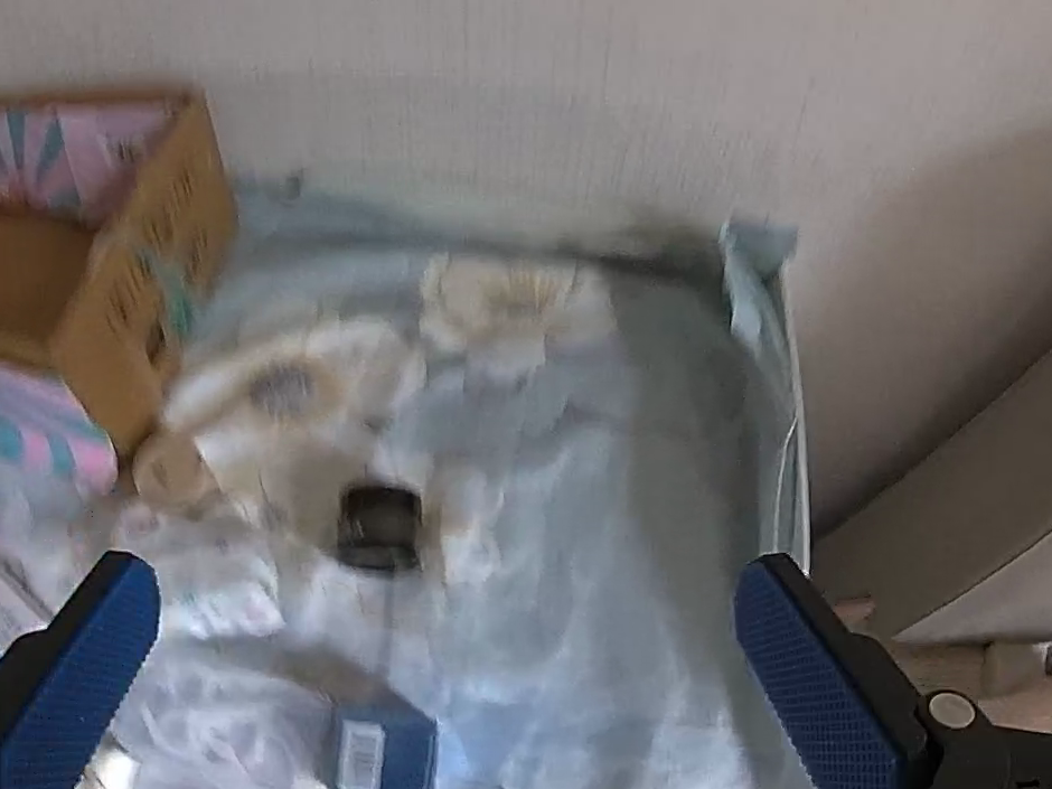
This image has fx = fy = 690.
How wide is the black jar where the fingers would close on it? That'd be about 0.033 m.
nearer the camera? the black jar or the small dark blue box The small dark blue box sits closer.
